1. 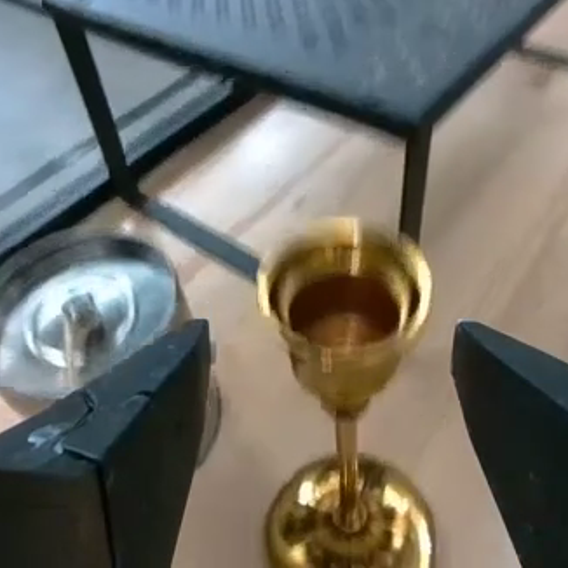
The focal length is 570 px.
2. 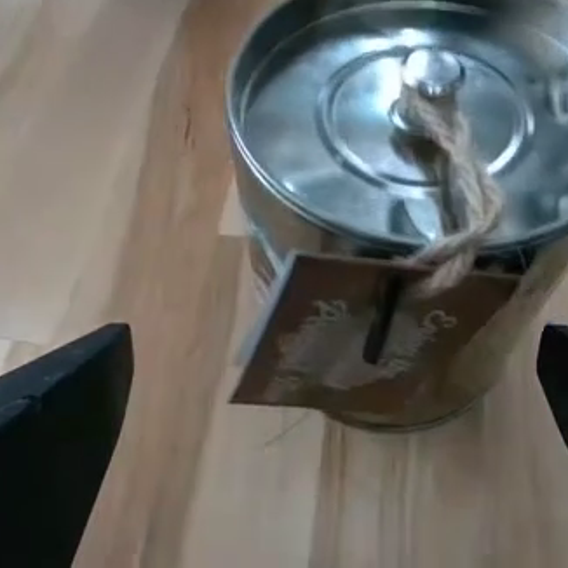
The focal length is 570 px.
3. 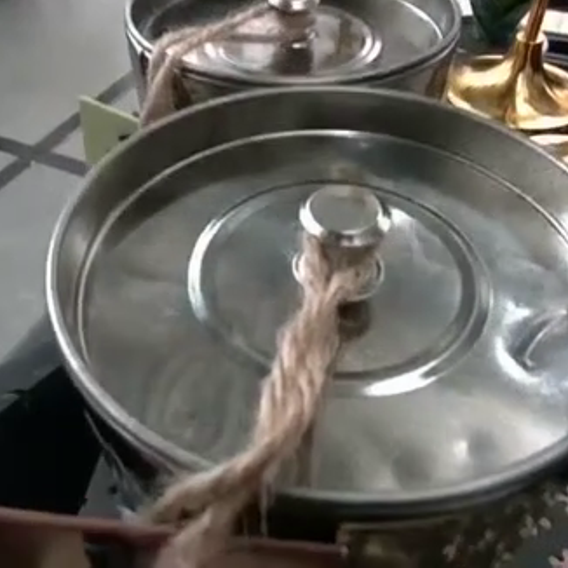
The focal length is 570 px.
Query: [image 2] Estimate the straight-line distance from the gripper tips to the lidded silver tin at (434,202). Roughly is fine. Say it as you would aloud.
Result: four centimetres
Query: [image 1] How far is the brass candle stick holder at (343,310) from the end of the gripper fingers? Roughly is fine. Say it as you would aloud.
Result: one centimetre
